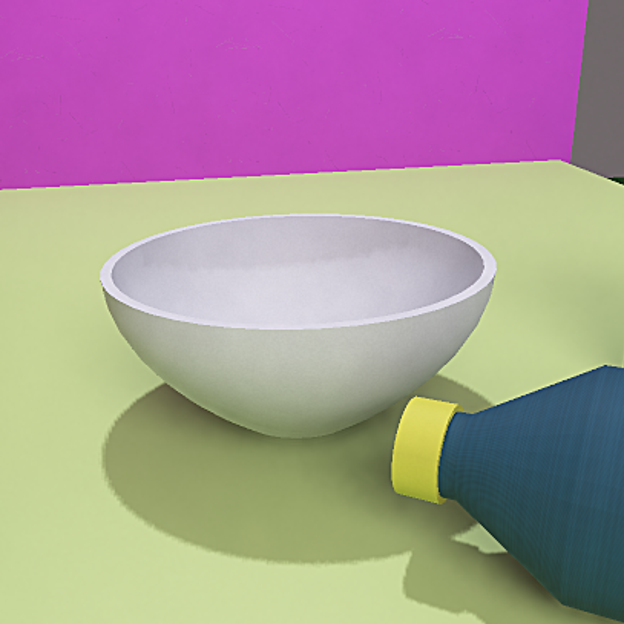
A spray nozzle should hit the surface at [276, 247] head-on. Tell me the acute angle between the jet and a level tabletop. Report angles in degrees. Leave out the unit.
18
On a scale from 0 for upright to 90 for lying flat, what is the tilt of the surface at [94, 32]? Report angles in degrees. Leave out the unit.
0
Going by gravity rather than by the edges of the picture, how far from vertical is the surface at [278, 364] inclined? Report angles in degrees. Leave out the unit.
18
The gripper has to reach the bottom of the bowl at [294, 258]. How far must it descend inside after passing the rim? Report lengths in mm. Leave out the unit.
64
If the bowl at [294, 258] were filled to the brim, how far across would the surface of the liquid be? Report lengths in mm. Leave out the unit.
145
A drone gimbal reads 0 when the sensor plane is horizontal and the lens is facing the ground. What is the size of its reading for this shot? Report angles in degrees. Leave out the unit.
70
